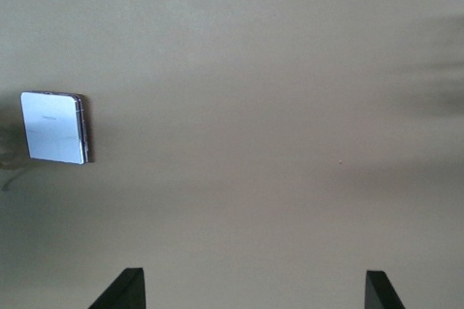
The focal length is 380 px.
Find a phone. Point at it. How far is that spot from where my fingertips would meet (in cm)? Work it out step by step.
Where the fingertips would meet: pixel (259, 280), depth ≈ 16.4 cm
Phone: pixel (55, 131), depth ≈ 45.5 cm
Forward = object depth − fingertip depth = 45.5 − 16.4 = 29.1 cm
Right of the fingertips ≈ -26.8 cm
Down from the fingertips ≈ -7.4 cm
Straight-line distance = √(forward² + right² + down²) = √(29.1² + (-26.8)² + (-7.4)²) = 40.2 cm
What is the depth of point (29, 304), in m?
0.560
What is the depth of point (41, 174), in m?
0.495
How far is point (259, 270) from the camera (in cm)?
48.9
